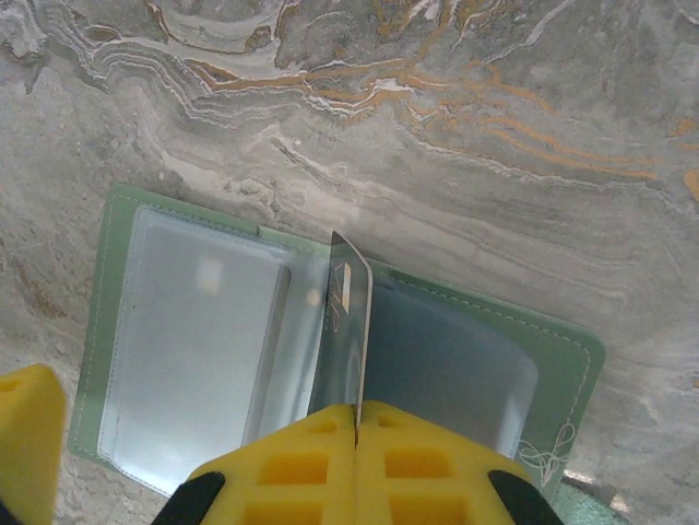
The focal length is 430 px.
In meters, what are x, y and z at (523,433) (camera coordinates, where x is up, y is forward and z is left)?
(-0.046, 0.115, -0.047)

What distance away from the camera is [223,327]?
142 mm

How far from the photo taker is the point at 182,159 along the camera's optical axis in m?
0.145

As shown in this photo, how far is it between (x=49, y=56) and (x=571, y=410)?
21.5 centimetres

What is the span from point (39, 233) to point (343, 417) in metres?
0.157

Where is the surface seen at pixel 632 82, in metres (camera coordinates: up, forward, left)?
(0.043, 0.101, -0.068)

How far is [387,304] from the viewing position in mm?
123

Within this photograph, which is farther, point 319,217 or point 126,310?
point 126,310

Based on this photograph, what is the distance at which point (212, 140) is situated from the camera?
14.1cm

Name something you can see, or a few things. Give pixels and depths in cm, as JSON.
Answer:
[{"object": "desk", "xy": [437, 131], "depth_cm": 11.7}, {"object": "card holder", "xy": [570, 366], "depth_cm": 11.0}]

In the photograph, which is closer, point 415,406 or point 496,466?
point 496,466

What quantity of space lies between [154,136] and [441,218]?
4.08 inches

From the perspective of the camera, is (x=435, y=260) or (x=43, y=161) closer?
(x=435, y=260)

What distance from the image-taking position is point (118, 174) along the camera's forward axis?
0.155m

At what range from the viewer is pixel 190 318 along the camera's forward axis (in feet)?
0.480

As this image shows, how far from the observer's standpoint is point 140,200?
0.152 metres

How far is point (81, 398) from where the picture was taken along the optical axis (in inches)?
6.68

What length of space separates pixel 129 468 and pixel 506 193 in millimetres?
166
